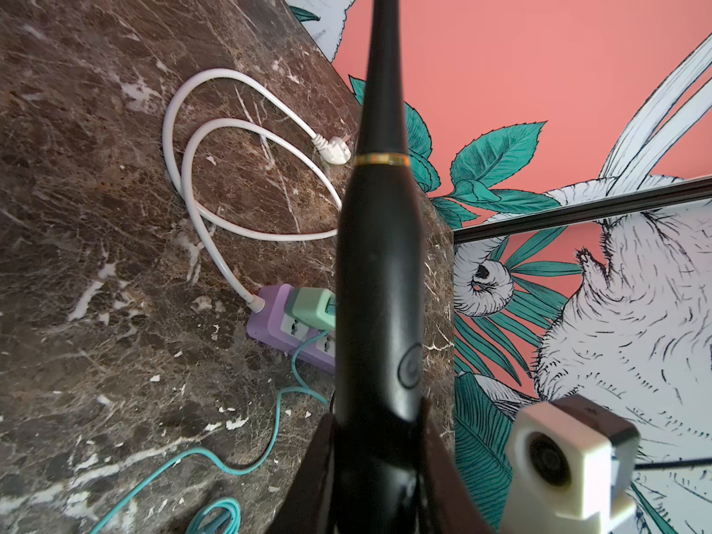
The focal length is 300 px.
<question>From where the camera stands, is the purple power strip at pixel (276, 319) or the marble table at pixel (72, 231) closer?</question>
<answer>That's the marble table.</answer>
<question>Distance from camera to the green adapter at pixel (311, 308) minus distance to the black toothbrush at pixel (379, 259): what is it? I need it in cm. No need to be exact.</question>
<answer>The gap is 20 cm.</answer>
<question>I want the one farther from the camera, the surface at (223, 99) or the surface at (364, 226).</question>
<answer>It would be the surface at (223, 99).</answer>
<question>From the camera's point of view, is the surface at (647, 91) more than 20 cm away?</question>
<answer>Yes</answer>
